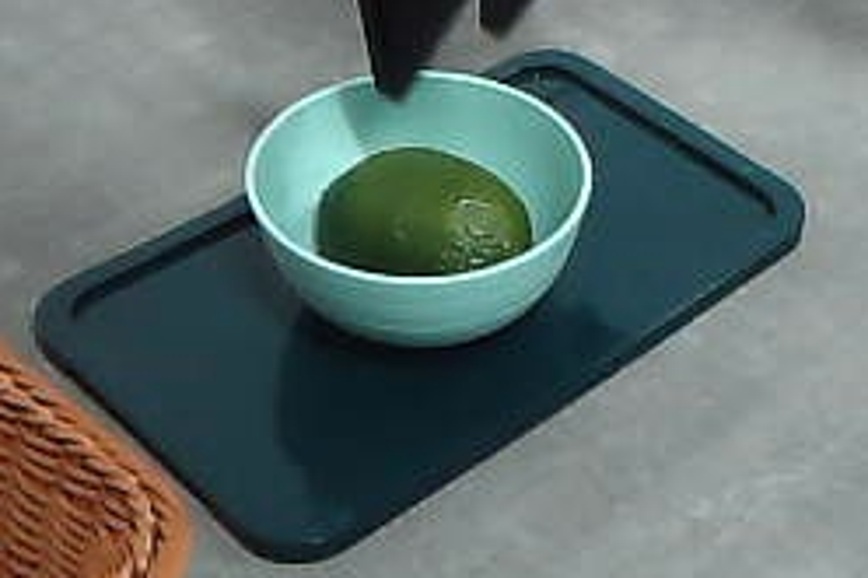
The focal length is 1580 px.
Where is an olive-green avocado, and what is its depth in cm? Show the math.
Position in the image: (418, 211)
Edge pixels: (320, 211), (526, 211)
Span in pixels = 526 − 320 = 206 px
True span ≈ 7.4 cm
Depth = focal length × true span ÷ span in pixels = 1580 × 7.4 ÷ 206 = 56.8 cm
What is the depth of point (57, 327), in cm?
57.2
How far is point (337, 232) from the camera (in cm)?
56.5
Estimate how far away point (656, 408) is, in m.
0.561
